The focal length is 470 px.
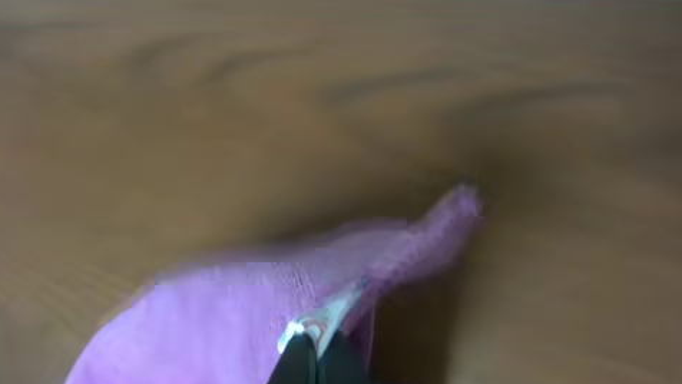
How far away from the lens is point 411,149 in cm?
32.2

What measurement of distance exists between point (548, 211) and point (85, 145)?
38.0cm

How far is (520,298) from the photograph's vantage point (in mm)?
286

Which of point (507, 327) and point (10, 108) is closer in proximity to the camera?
point (507, 327)

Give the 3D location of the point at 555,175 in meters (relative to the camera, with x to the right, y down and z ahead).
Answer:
(0.131, -0.010, 0.293)

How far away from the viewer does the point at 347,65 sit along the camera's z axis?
34.7 centimetres

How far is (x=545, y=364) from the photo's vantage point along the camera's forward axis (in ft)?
0.905

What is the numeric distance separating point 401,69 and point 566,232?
152mm

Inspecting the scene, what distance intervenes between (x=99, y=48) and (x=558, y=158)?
1.310 feet

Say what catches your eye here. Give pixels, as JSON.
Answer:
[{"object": "small white tag", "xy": [333, 310]}]

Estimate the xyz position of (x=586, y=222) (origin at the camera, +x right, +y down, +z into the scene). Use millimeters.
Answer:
(145, 18, 284)

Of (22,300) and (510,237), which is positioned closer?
(510,237)

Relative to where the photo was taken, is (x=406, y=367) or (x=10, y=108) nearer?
(x=406, y=367)

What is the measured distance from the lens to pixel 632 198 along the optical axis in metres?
0.280

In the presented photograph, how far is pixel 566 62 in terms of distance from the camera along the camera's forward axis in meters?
0.304

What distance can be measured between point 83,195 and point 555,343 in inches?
15.04

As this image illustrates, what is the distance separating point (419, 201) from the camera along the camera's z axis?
314mm

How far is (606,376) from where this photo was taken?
0.267m
